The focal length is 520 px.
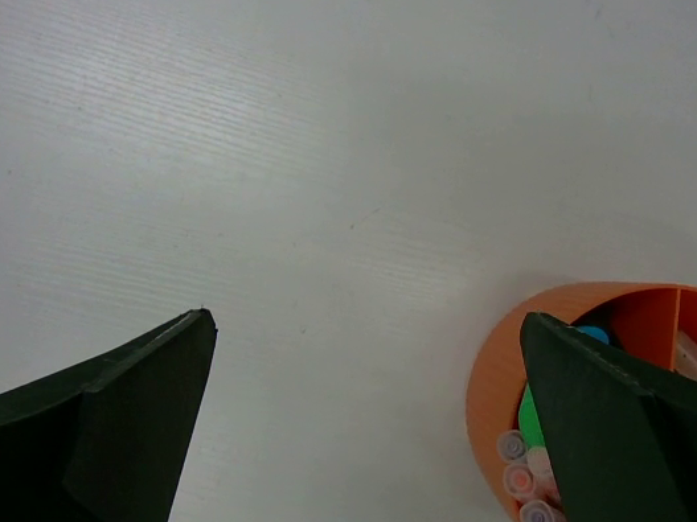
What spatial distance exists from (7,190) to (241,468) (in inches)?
8.28

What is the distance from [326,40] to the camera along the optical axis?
1.033ft

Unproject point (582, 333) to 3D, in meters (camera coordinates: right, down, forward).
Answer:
(0.054, 0.017, 0.119)

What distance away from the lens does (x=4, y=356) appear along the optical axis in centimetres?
30.1

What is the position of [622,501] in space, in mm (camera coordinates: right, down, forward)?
(48, 42, 90)

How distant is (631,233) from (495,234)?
91 mm

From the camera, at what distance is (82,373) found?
9.9 cm

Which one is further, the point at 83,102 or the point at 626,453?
the point at 83,102

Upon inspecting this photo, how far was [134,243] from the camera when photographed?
12.06 inches

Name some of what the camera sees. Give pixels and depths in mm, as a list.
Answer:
- pot (480, 398): 275 mm

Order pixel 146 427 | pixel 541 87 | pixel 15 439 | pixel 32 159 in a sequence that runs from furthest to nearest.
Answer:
pixel 541 87 > pixel 32 159 > pixel 146 427 > pixel 15 439

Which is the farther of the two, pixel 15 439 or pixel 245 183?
pixel 245 183

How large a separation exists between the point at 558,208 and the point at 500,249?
0.152 ft

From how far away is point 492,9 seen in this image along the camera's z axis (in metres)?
0.32

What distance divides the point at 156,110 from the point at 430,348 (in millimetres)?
216

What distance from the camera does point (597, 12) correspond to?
0.33 metres

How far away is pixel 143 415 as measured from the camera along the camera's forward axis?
0.11 metres

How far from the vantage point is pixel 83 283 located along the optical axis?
0.30 meters
